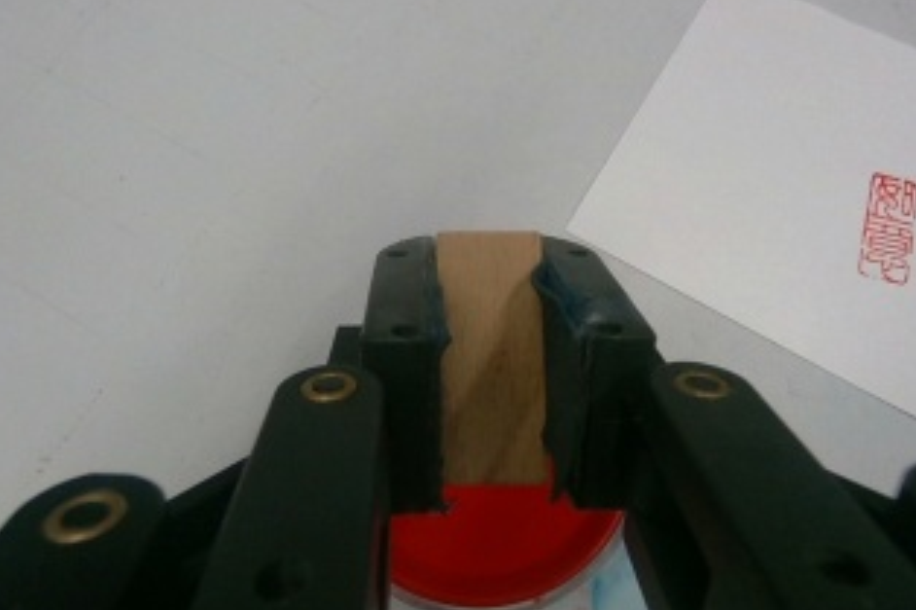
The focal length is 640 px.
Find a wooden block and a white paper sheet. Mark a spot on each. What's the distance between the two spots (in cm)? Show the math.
Wooden block: at (485, 261), depth ≈ 10.0 cm
White paper sheet: at (829, 188), depth ≈ 17.8 cm
Gap in the image plane ≈ 10.6 cm
Depth gap = 17.8 - 10.0 = 7.8 cm
Total distance = √(gap in the image plane² + depth gap²) = √(10.6² + 7.8²) = 13.2 cm
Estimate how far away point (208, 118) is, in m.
0.19
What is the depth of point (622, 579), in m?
0.15
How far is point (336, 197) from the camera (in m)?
0.18
